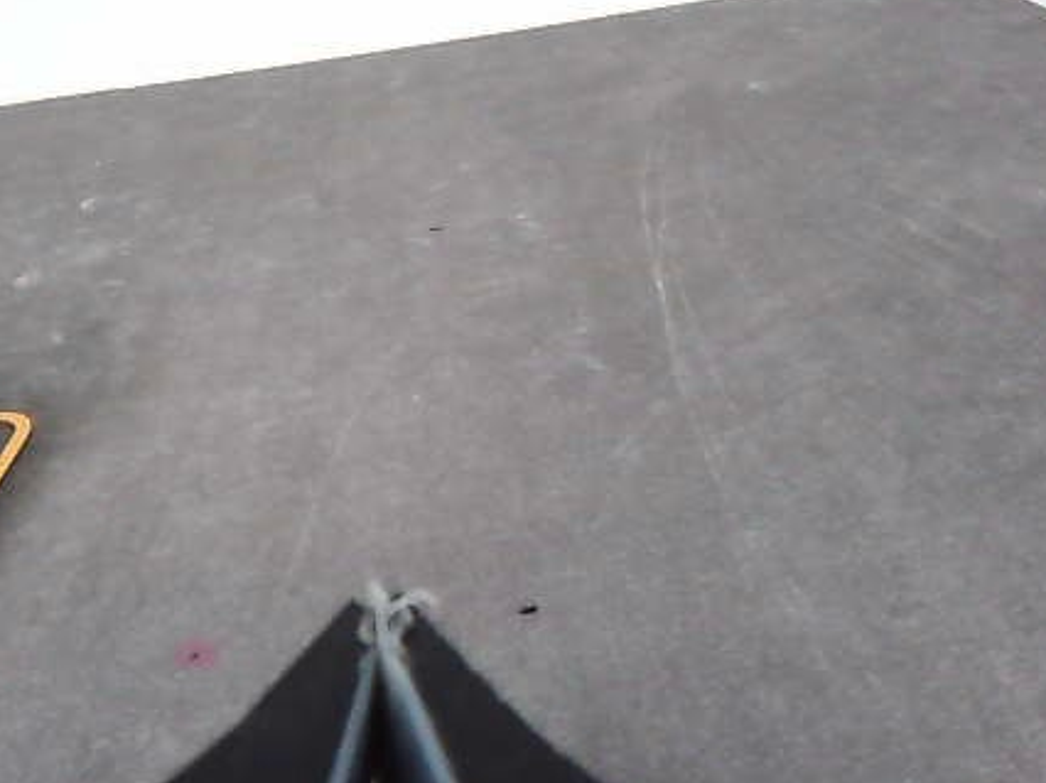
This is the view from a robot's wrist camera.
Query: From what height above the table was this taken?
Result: 212 millimetres.
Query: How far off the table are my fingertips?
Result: 116 millimetres.
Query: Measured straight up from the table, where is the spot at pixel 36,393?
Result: 0 millimetres.
